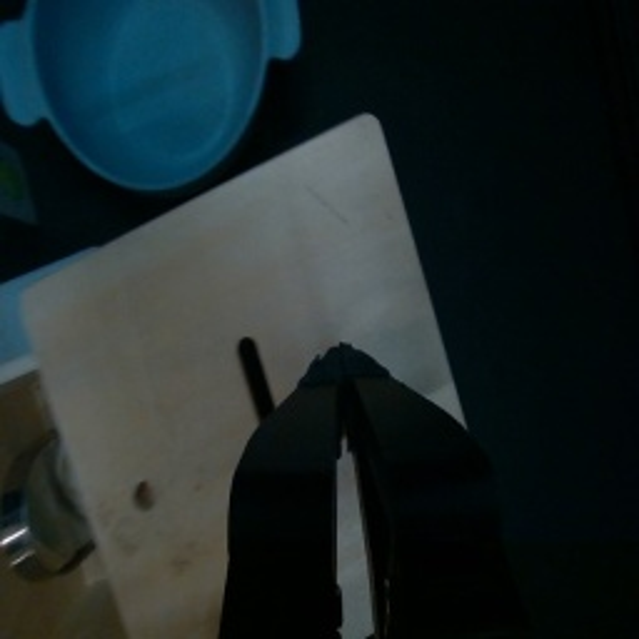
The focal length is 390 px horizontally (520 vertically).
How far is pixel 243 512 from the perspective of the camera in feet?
0.233

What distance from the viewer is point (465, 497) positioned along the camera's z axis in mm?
71

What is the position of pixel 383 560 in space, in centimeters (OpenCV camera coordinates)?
(1.7, 4.7, 10.2)

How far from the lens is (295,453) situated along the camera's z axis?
80 millimetres

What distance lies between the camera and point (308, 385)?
10.8 cm

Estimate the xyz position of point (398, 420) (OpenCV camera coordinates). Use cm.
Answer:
(1.8, 1.7, 9.0)

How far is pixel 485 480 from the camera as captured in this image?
73 millimetres

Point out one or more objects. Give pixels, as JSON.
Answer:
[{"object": "bowl", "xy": [151, 91]}, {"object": "wooden box", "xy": [175, 325]}]

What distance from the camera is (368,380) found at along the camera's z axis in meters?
0.110

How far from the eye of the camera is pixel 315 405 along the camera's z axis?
9.8cm

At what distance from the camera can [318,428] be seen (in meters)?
0.089
